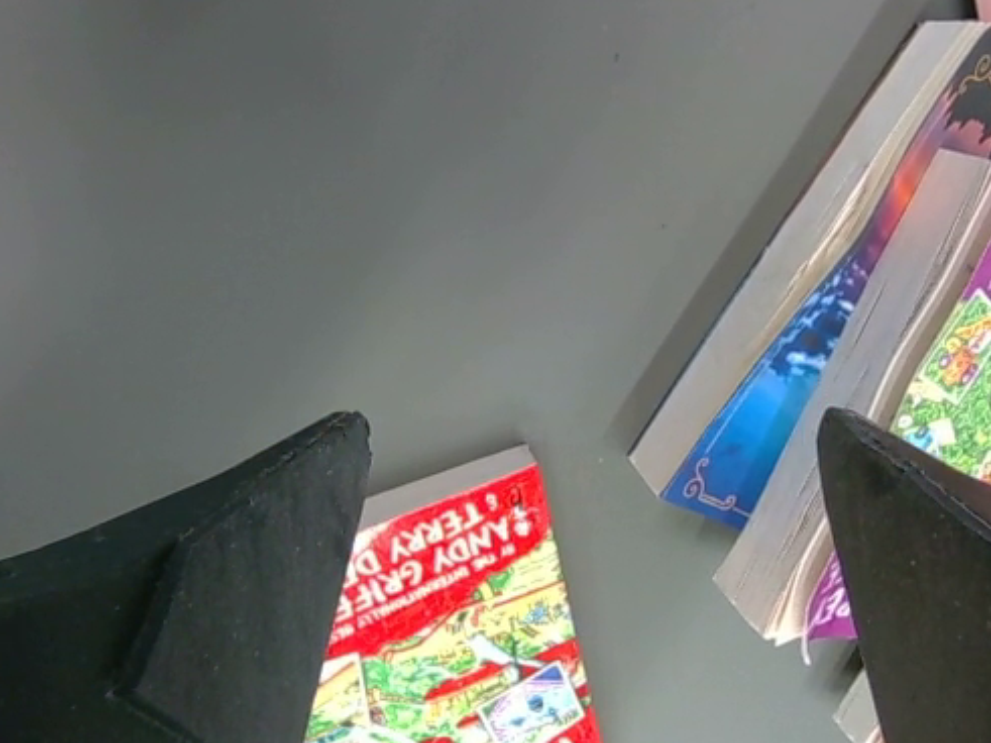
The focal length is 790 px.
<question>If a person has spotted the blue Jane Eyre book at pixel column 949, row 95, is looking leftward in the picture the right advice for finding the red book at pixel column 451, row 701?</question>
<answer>yes</answer>
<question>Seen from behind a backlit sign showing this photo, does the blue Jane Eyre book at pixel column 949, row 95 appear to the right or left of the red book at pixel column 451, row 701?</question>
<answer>left</answer>
